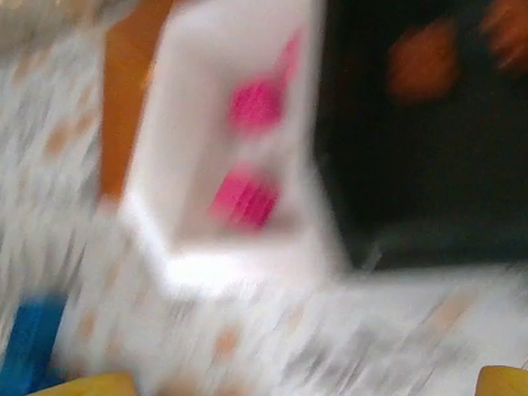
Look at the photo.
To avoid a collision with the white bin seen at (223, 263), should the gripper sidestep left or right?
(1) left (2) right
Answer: 2
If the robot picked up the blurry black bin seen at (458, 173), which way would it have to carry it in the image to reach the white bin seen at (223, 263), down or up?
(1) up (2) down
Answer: 2
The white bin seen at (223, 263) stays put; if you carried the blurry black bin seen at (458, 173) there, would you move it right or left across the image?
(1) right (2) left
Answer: 2
